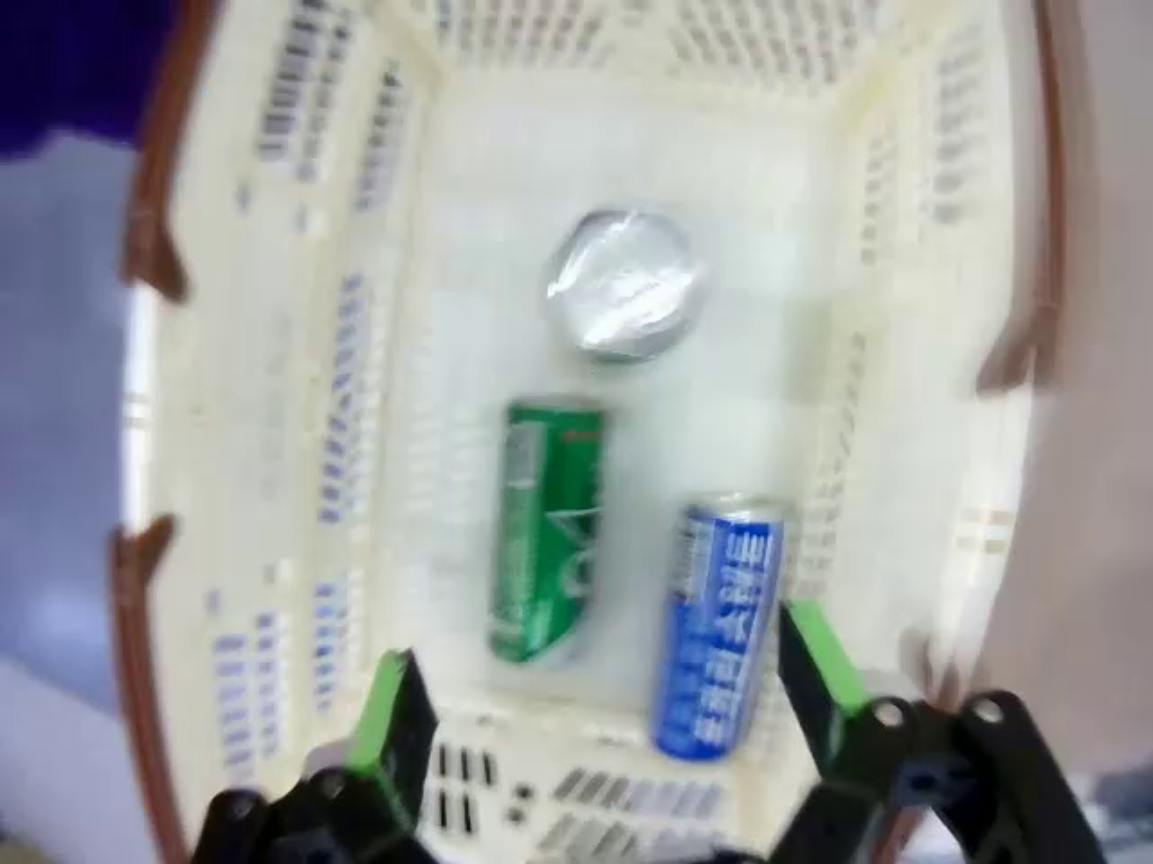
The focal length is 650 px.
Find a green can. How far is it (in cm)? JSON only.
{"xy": [544, 530], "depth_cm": 30.0}
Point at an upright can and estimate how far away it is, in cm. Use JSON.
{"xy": [626, 287], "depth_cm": 20.4}
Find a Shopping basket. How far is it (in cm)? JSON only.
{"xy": [272, 452], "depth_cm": 24.3}
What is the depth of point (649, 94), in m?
0.30
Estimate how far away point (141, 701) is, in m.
0.17
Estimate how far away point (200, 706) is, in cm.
20.4
